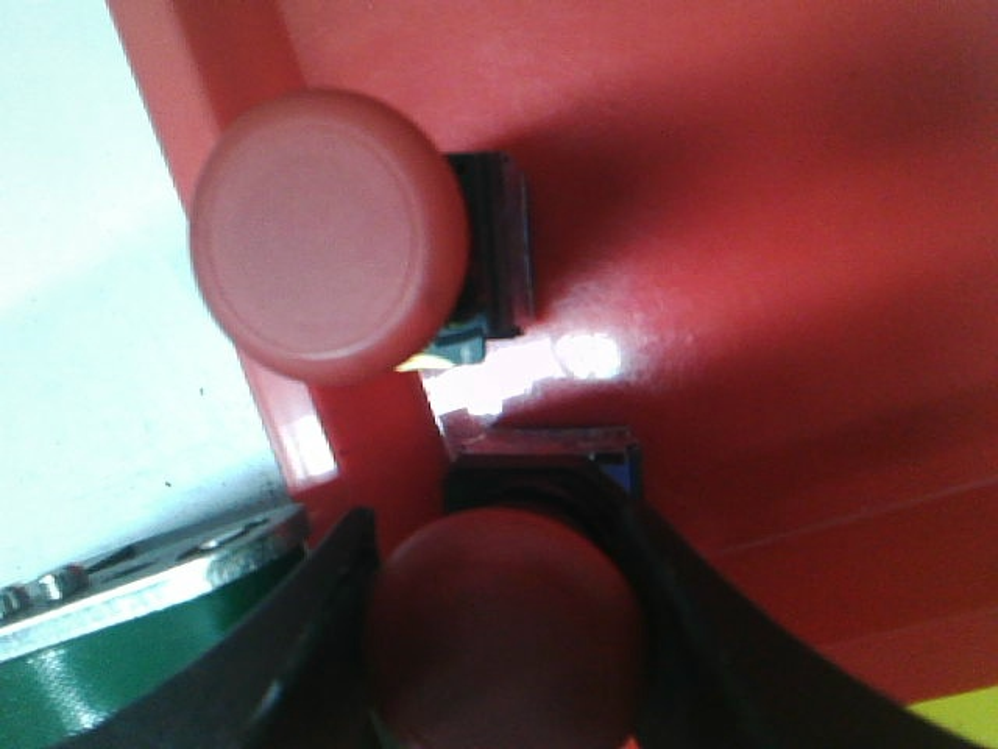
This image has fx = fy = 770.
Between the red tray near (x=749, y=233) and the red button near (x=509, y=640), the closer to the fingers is the red button.
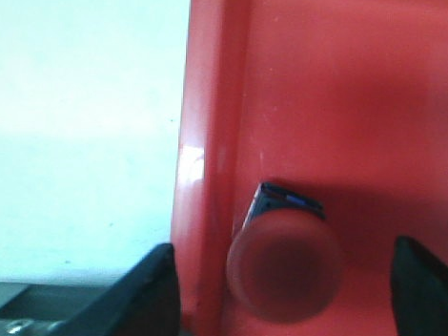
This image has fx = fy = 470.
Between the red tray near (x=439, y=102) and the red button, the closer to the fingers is the red button.
